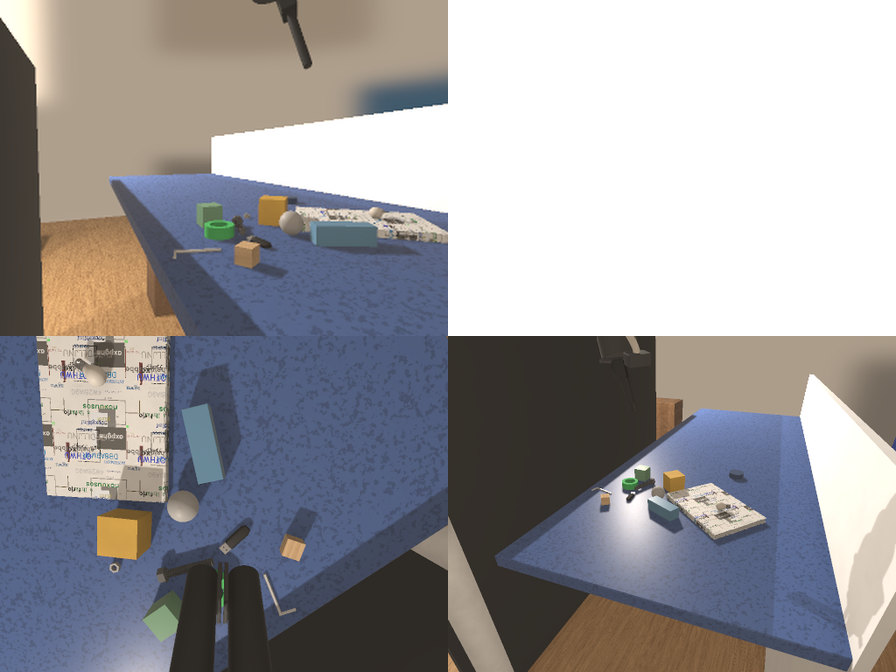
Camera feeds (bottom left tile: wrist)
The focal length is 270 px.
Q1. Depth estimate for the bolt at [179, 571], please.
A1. It's roughly 366 mm from the lens.

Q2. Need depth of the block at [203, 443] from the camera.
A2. Roughly 317 mm from the viewpoint.

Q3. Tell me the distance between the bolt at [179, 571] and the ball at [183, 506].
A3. About 98 mm, straight-line.

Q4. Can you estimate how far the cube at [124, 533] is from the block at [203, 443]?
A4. Close to 143 mm.

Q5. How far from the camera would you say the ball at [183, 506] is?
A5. 323 mm.

